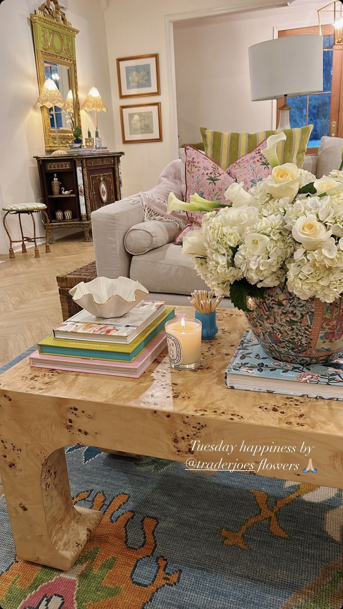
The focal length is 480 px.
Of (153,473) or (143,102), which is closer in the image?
(153,473)

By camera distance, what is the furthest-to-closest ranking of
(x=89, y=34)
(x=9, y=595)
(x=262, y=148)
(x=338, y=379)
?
(x=89, y=34), (x=262, y=148), (x=9, y=595), (x=338, y=379)

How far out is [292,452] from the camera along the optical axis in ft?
2.54

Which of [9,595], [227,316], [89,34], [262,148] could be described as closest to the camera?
[9,595]

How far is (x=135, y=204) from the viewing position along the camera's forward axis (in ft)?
7.76

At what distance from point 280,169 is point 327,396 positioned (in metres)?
0.40

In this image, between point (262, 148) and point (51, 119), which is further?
point (51, 119)

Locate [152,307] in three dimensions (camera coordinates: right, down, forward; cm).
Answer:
(-5, 1, 120)

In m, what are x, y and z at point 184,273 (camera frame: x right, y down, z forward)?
(0.06, -0.14, 2.10)

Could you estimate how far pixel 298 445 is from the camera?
0.77 metres

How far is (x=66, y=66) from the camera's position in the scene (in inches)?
206

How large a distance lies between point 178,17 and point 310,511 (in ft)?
19.6

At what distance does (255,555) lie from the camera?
1.06 m

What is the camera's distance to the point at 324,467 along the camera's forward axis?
0.77 m

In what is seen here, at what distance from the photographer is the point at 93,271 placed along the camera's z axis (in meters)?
2.25

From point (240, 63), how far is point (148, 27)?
4.48ft

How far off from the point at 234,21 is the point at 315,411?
677 cm

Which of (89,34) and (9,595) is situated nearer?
(9,595)

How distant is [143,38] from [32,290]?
4.05 m

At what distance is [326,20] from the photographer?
19.6ft

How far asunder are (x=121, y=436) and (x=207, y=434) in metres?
0.17

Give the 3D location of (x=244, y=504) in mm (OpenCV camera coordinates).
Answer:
(186, 508, 1224)

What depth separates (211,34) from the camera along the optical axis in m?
6.46
